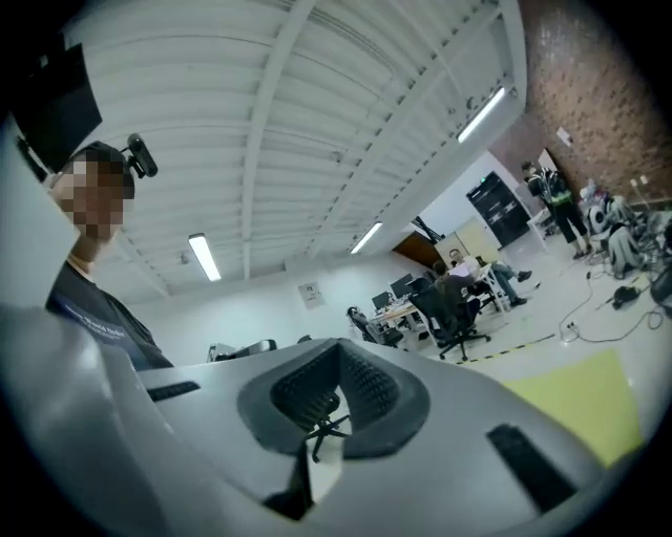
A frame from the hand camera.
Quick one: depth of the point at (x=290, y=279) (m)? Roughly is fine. 3.5
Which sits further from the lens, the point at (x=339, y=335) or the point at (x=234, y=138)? point at (x=339, y=335)
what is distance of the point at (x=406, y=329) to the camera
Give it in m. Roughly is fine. 3.7
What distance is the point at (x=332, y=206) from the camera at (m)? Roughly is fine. 2.7
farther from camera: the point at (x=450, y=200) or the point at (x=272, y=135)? point at (x=450, y=200)
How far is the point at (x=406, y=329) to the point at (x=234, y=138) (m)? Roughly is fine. 4.7
